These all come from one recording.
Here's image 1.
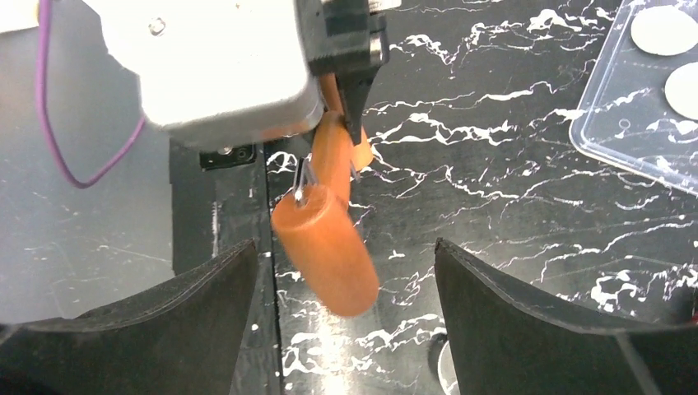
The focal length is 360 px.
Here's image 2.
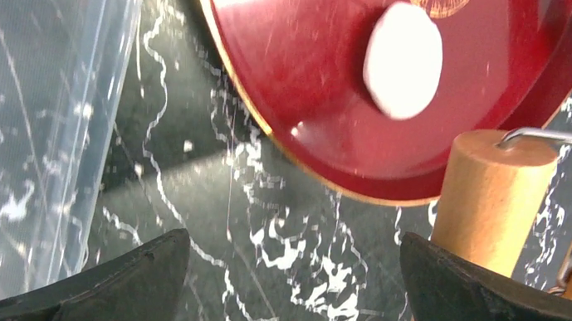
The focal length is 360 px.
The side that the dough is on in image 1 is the right.
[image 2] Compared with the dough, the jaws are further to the left in the image.
